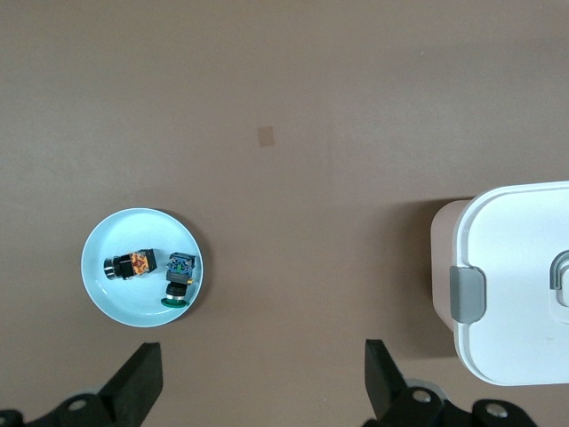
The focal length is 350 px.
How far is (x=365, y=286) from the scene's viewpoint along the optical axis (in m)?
0.540

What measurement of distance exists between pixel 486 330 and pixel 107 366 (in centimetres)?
55.5

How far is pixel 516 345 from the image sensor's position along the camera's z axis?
1.281ft

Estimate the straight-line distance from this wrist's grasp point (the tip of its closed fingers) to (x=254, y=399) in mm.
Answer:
459

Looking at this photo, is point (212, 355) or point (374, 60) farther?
point (212, 355)

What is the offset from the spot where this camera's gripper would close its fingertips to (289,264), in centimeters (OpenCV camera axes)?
(1.4, 1.1, 37.2)

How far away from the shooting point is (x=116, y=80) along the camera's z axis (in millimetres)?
511

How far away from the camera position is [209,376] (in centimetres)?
55.4

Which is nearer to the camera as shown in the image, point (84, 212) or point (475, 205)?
point (475, 205)

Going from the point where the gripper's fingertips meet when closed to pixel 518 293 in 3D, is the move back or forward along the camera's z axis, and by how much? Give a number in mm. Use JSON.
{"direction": "forward", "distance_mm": 222}

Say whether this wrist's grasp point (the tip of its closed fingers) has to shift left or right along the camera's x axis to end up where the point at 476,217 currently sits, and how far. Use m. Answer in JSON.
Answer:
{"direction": "right", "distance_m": 0.219}

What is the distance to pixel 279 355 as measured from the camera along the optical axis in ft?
1.805

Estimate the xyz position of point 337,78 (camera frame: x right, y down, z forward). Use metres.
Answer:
(0.075, -0.206, 0.511)

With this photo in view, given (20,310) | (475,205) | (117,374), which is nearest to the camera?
(117,374)

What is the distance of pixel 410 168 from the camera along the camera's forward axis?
52.3 cm

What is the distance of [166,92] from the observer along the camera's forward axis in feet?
1.683

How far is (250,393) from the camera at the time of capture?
556mm

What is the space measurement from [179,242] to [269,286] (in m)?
0.156

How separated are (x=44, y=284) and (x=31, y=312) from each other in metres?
0.052

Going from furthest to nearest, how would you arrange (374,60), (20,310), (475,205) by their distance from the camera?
(20,310)
(374,60)
(475,205)

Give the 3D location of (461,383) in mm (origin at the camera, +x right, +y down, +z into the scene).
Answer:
(283, 270, 554)

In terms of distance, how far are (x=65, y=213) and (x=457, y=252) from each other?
1.828ft

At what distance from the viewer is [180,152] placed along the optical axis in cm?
52.1

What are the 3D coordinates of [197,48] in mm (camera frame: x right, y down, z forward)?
(-133, -250, 507)

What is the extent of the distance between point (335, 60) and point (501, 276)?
36.5cm

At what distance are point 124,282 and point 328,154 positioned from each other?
376 millimetres
